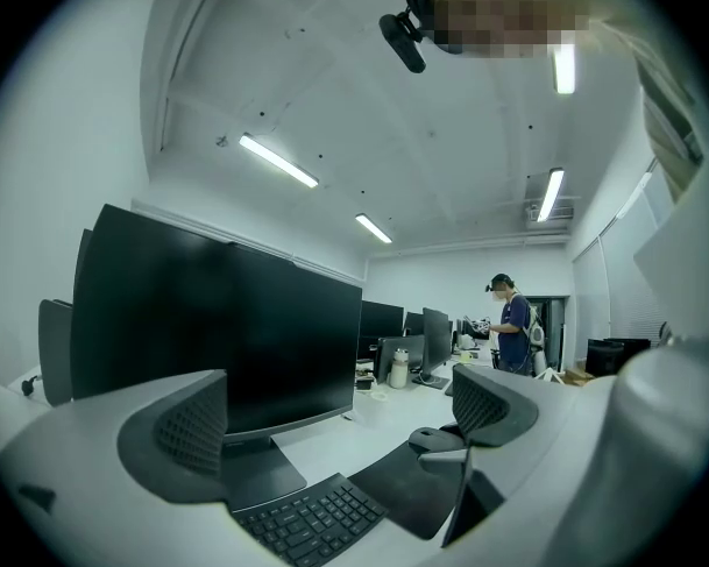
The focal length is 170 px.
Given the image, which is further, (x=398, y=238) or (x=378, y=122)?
(x=398, y=238)

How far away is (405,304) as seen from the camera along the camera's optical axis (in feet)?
14.075

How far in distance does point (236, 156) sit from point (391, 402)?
3.686 m

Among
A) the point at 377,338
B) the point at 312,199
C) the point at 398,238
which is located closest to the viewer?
the point at 377,338

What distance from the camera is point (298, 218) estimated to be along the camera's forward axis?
354.8cm

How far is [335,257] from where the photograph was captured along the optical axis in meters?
4.306

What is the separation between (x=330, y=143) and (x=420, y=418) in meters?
3.103

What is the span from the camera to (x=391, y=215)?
3810mm

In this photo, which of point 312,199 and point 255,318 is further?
point 312,199

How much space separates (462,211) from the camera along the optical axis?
323.3 cm

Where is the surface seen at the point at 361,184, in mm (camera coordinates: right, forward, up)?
(131, 2985, 1824)

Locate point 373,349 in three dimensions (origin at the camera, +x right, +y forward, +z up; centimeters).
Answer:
(12.0, 108.1, -42.6)

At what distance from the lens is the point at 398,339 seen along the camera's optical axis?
1016 mm

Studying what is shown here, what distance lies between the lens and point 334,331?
38.3cm

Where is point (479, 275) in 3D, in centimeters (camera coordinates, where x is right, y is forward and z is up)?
(278.1, 346.0, 18.6)

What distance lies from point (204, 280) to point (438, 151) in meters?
3.075

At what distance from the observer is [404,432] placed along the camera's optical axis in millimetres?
450

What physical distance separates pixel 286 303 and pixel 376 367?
2.479 feet

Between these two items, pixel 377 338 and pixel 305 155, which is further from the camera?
pixel 305 155

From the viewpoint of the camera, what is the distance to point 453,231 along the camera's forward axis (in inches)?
149.35

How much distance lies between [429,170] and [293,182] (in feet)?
7.709

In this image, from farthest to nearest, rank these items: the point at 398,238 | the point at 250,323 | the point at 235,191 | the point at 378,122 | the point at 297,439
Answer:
the point at 398,238 → the point at 235,191 → the point at 378,122 → the point at 297,439 → the point at 250,323

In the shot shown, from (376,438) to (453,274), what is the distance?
4.114 meters
